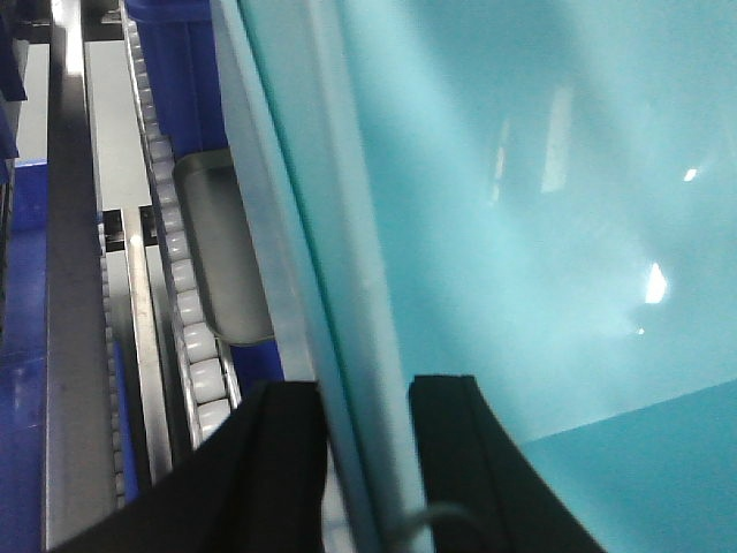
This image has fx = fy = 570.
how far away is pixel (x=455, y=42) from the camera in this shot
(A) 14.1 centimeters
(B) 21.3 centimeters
(B)
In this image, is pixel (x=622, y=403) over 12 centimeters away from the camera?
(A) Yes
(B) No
(A)
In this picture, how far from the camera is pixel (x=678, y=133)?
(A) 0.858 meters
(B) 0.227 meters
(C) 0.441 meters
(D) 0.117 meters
(B)
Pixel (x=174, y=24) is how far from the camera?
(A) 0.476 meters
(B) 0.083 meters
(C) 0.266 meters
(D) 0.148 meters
(A)
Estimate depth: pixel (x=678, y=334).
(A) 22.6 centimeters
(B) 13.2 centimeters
(A)
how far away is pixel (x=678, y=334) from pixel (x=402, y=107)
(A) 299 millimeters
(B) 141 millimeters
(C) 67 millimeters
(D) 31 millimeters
(B)
